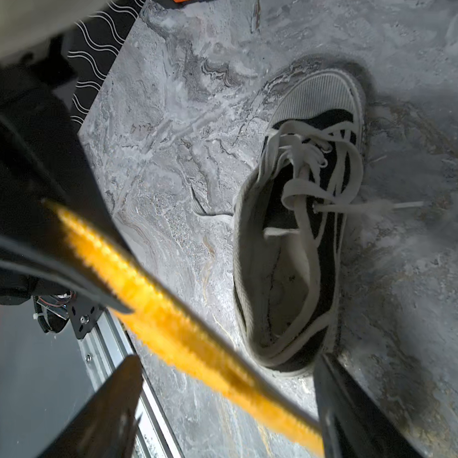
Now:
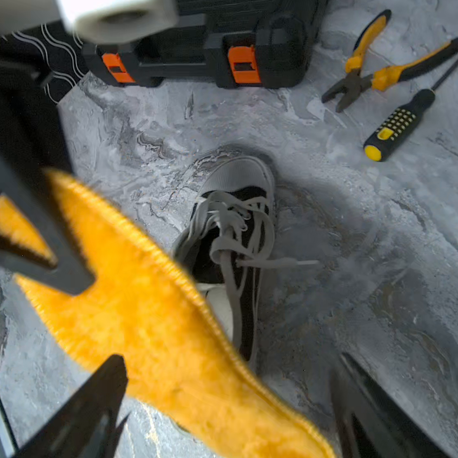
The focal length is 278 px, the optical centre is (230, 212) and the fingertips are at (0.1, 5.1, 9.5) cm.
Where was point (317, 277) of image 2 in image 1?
[421, 216]
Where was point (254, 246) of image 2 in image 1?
[336, 185]
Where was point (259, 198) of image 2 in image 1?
[343, 124]
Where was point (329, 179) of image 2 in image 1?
[447, 84]
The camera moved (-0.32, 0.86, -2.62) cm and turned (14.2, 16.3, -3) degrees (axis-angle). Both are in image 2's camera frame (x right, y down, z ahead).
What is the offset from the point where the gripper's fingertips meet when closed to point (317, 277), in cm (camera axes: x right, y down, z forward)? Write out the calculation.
Match in image 1: (421, 216)
Lens distortion: small, but non-square pixels can throw off triangulation
Depth by eye ≈ 26.4 cm
Right of the camera ≈ 8.4 cm
Down from the camera ≈ 5.7 cm
Offset = (right, down, depth) − fingertips = (8.4, 5.7, 26.4) − (0.1, 5.1, 9.5) = (8.3, 0.6, 16.9) cm
Between the fingers? no
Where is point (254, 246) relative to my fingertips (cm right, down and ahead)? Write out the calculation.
Match in image 1: (336, 185)
Lens distortion: small, but non-square pixels can throw off triangulation
Depth by eye ≈ 24.1 cm
Right of the camera ≈ 2.1 cm
Down from the camera ≈ 2.7 cm
Offset = (right, down, depth) − fingertips = (2.1, 2.7, 24.1) − (0.1, 5.1, 9.5) = (2.0, -2.4, 14.6) cm
Between the fingers? no
